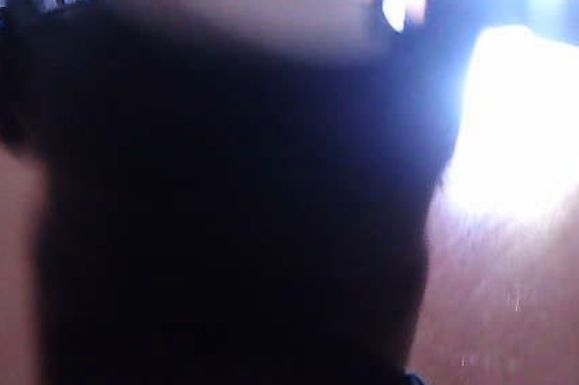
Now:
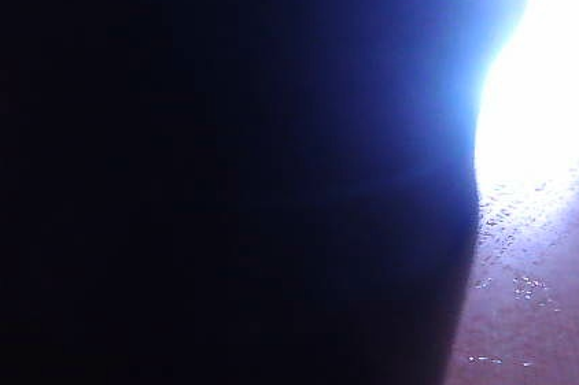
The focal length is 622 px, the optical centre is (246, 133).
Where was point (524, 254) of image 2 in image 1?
[515, 268]
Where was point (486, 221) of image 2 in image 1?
[479, 239]
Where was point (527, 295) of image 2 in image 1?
[516, 304]
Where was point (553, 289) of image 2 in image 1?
[540, 299]
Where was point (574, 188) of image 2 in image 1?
[565, 206]
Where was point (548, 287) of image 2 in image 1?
[536, 297]
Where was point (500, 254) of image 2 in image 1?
[492, 269]
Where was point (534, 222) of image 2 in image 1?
[526, 239]
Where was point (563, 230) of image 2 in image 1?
[552, 245]
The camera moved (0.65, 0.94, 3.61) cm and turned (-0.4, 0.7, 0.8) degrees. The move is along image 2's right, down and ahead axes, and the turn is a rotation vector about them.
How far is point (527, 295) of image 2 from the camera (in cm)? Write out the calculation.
Same point in image 1: (516, 304)
Lens distortion: small
Without the rotation = (516, 304) rotated by (0.4, -0.7, -0.8) degrees = (509, 295)
Parallax in x = 509 − 527 = -18 px
Pixels from centre = 509 − 246 = 263 px
Depth = (focal length × move right − pixels from centre × move ahead) ÷ parallax = (622 × 0.65 − 263 × 3.61) ÷ (-18) = (404.3 − 949.43) ÷ (-18) = -545.13 ÷ (-18) = 30.3 cm
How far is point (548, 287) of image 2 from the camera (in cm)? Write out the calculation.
Same point in image 1: (536, 297)
Lens distortion: small
Without the rotation = (536, 297) rotated by (0.4, -0.7, -0.8) degrees = (529, 287)
Parallax in x = 529 − 548 = -19 px
Pixels from centre = 529 − 246 = 283 px
Depth = (focal length × move right − pixels from centre × move ahead) ÷ parallax = (622 × 0.65 − 283 × 3.61) ÷ (-19) = (404.3 − 1021.63) ÷ (-19) = -617.33 ÷ (-19) = 32.5 cm
